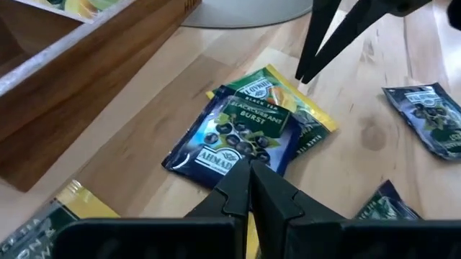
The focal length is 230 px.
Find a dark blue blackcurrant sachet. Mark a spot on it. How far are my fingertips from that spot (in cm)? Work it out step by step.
Where the fingertips would meet: at (254, 172), depth ≈ 11.0 cm
Dark blue blackcurrant sachet: at (243, 128), depth ≈ 15.2 cm
Ahead = object depth - fingertip depth = 15.2 - 11.0 = 4.2 cm
Right of the fingertips ≈ -0.3 cm
Down from the fingertips ≈ -2.1 cm
Total distance = √(ahead² + right² + down²) = √(4.2² + (-0.3)² + (-2.1)²) = 4.7 cm
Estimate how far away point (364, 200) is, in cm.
13.9
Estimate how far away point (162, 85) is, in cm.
17.7
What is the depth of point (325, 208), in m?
0.06
